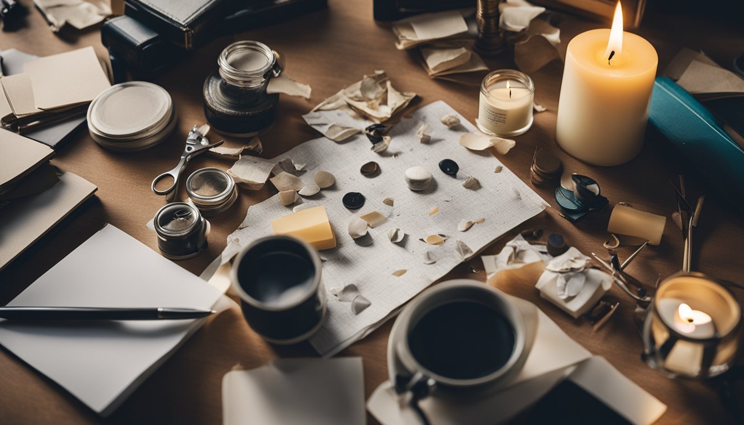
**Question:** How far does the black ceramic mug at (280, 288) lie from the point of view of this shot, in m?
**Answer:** 0.637

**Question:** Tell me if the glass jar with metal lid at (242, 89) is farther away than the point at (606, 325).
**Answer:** yes

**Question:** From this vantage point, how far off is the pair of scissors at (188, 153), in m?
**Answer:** 0.766

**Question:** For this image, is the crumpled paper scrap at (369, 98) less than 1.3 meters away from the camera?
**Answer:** yes

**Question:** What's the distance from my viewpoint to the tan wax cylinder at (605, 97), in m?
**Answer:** 0.711

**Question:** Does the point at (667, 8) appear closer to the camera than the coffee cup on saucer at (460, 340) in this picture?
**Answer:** no

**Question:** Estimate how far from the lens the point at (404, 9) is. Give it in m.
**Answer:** 0.869

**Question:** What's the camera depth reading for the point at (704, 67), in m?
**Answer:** 0.786

